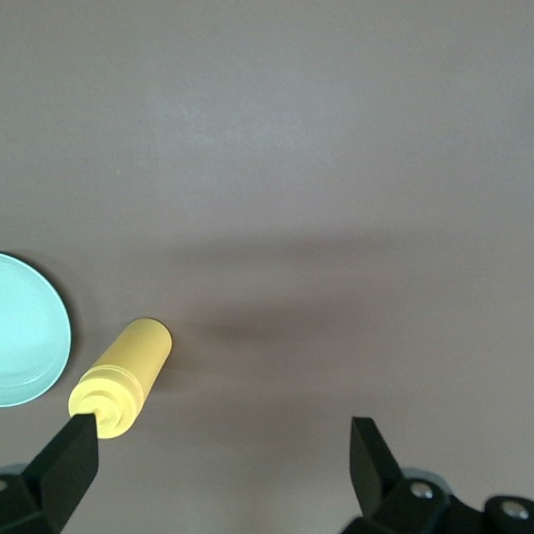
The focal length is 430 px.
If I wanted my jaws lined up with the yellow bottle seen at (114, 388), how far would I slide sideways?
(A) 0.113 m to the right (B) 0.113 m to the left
B
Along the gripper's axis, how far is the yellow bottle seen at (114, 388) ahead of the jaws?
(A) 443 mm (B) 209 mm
B
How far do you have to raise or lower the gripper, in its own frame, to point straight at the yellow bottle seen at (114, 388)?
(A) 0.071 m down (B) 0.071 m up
A
